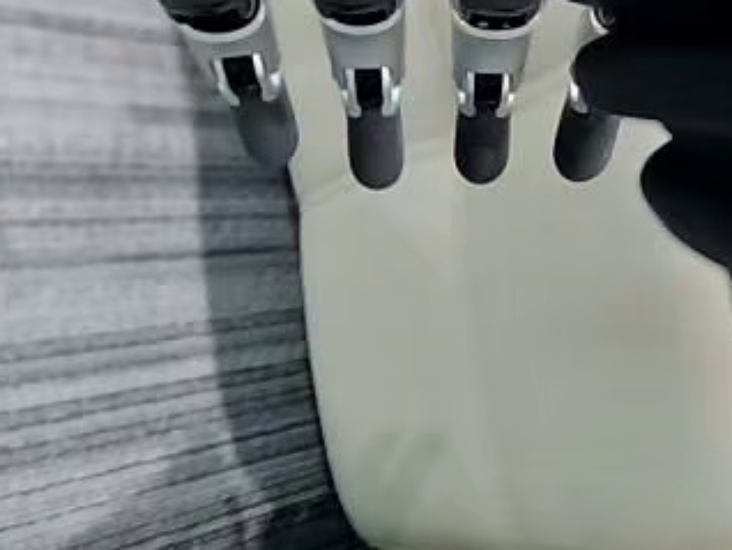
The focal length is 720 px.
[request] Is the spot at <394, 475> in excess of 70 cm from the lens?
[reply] No
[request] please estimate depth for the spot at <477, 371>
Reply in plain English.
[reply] The distance from the camera to the spot at <477, 371> is 38.5 cm.
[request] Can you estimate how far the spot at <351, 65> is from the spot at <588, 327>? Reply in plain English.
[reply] The spot at <588, 327> and the spot at <351, 65> sit about 21.7 cm from each other.
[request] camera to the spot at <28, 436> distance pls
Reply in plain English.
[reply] The spot at <28, 436> appears at a camera distance of 45.2 cm.
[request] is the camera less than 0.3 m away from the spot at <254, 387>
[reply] No
